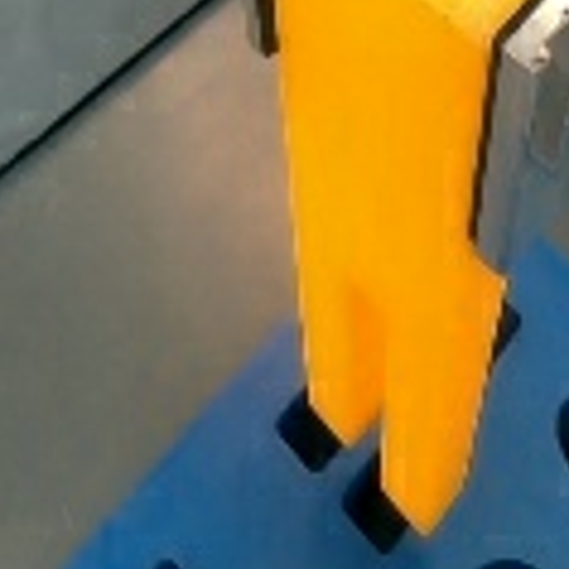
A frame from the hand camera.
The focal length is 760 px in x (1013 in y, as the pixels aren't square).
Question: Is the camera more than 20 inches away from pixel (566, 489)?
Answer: no

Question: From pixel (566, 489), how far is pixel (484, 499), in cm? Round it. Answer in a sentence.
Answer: A string stretched from pixel (566, 489) to pixel (484, 499) would measure 3 centimetres.

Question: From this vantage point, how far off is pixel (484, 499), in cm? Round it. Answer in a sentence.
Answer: Measured from the camera, pixel (484, 499) is 26 centimetres away.

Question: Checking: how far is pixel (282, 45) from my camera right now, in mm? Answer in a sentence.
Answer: Pixel (282, 45) lies at roughly 148 millimetres from the camera.

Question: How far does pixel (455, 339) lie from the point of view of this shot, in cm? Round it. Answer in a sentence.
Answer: Pixel (455, 339) lies at roughly 15 centimetres from the camera.

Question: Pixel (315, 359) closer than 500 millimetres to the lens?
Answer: yes

